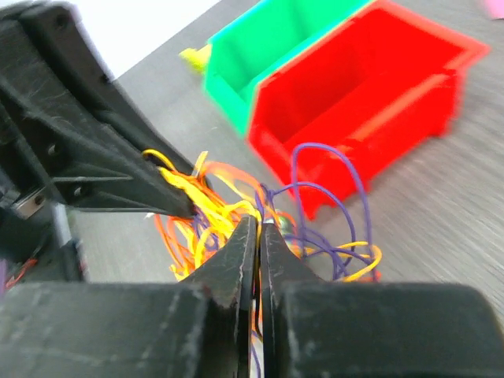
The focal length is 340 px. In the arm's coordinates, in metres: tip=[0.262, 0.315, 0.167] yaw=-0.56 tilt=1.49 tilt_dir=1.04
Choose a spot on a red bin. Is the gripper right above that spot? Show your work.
Red bin: pixel (361, 98)
Spot straight below the gripper: (329, 315)
Gap right in the image ≈ 0.060 m
Gap up in the image ≈ 0.217 m
Image right, in the arm's axes = (cos(yaw), sin(yaw)) = (cos(-0.56), sin(-0.56)) = (0.847, -0.531)
Image up, in the arm's axes = (-sin(yaw), cos(yaw)) = (0.531, 0.847)
Move = gap right · image right + gap up · image up = 0.060 · (0.847, -0.531) + 0.217 · (0.531, 0.847) = (0.166, 0.152) m
Goal = tip + move = (0.262, 0.315) + (0.166, 0.152) = (0.428, 0.467) m
Distance to move = √(0.166² + 0.152²) = 0.225 m
Lined up (within 0.02 m)? 0.225 ≥ 0.02, so no
